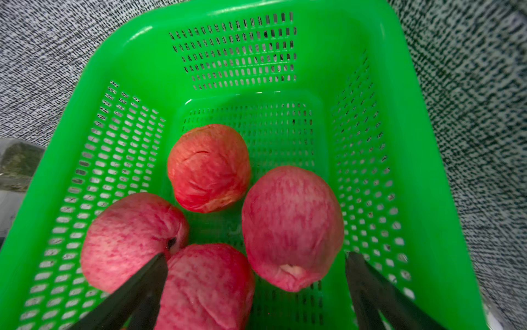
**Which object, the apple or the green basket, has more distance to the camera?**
The green basket.

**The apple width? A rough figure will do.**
0.07 m.

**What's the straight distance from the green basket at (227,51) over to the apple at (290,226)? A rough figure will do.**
0.18 m.

